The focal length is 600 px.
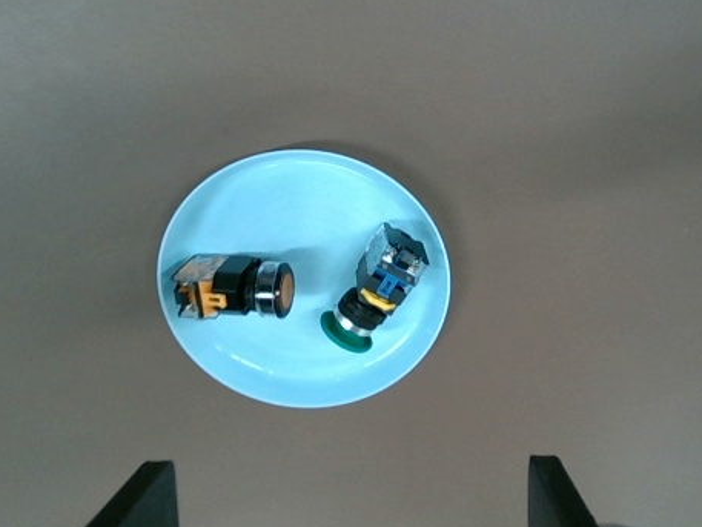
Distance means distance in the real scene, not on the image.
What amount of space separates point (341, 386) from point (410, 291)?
10.3 cm

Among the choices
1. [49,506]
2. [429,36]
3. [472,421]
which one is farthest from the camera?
[49,506]

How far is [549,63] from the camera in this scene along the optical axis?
338 millimetres

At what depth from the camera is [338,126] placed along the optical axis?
0.36 meters

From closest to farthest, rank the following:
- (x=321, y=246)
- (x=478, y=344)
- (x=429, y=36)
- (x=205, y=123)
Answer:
(x=429, y=36)
(x=205, y=123)
(x=321, y=246)
(x=478, y=344)

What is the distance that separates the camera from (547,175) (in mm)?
368

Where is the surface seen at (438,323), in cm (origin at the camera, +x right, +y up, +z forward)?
(5.8, -3.9, 39.2)

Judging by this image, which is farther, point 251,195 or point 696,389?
point 696,389

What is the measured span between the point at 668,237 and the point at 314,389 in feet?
0.87

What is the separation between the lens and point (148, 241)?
39.4cm

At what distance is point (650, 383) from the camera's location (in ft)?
1.43

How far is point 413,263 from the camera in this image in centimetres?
35.9

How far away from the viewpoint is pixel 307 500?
49.0 cm

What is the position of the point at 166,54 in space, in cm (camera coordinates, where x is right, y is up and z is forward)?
(-10.4, 11.9, 34.2)

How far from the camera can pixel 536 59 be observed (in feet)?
1.10

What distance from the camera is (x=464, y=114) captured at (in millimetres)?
353

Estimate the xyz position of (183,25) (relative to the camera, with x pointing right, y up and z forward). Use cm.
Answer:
(-9.3, 13.3, 33.5)

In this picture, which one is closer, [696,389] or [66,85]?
[66,85]

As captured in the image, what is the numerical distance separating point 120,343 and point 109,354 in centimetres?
1.2

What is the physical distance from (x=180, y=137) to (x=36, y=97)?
3.29 inches

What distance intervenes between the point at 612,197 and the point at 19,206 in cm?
37.6

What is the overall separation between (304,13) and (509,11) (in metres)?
0.12

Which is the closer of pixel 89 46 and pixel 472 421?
pixel 89 46
